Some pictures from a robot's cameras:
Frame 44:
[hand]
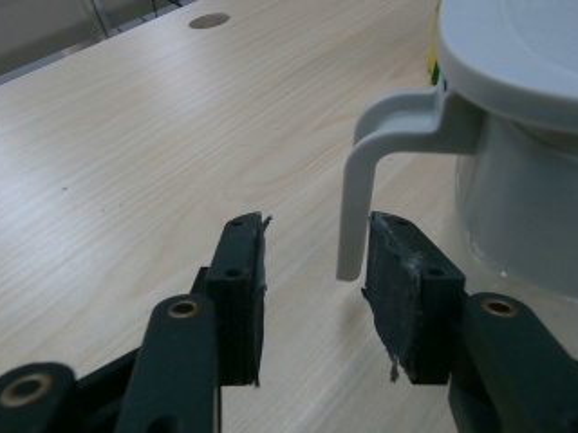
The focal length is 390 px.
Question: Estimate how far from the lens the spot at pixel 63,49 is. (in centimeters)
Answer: 132.8

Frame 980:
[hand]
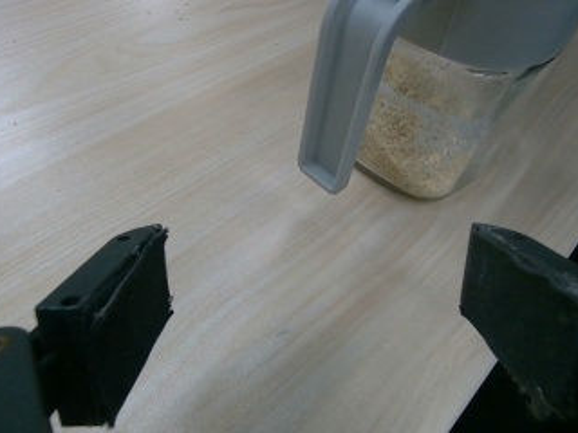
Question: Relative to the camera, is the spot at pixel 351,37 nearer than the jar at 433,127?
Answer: Yes.

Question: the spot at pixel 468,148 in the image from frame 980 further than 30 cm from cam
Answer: No.

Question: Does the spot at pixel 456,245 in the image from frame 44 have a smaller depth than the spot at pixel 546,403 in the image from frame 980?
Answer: No.

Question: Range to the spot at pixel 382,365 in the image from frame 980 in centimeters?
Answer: 13.6

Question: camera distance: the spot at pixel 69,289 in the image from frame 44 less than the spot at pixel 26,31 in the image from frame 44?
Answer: Yes.

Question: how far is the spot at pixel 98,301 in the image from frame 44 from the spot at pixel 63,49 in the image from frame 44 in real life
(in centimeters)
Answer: 146.2

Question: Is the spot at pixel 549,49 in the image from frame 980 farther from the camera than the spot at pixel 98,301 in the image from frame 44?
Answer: No.

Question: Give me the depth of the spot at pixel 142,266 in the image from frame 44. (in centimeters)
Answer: 20.2

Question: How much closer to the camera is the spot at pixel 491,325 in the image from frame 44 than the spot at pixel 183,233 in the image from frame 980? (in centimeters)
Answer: 9.9

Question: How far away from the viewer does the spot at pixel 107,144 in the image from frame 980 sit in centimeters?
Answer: 19.3

